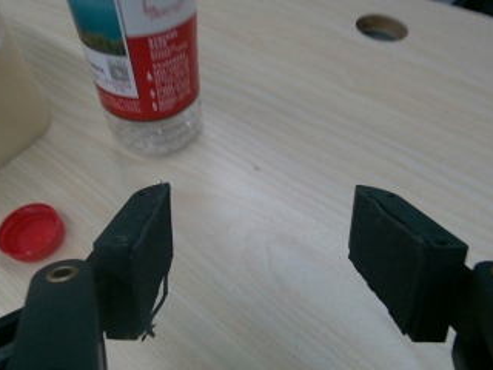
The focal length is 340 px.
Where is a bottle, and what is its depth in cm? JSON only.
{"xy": [145, 70], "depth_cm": 16.9}
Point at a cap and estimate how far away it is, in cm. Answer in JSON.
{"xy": [30, 232], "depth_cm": 19.2}
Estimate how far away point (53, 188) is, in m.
0.212
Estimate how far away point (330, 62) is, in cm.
29.1
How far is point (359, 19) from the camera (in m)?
0.334
